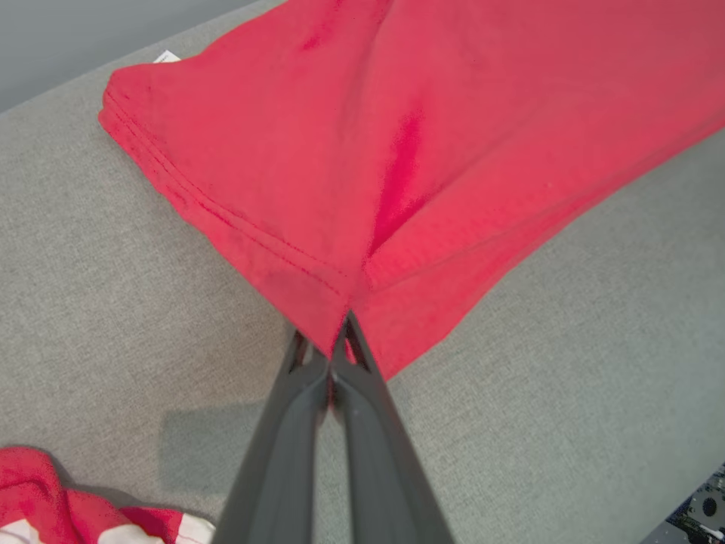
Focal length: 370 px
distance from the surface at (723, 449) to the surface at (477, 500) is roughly 20.8 centimetres
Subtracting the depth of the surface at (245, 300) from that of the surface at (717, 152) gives 9.1 centimetres.
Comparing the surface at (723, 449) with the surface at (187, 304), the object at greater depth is the surface at (723, 449).
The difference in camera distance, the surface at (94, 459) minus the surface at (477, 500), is -3.8 centimetres.
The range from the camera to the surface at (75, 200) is 22.8 centimetres.
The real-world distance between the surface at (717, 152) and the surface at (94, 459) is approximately 50.5 centimetres.
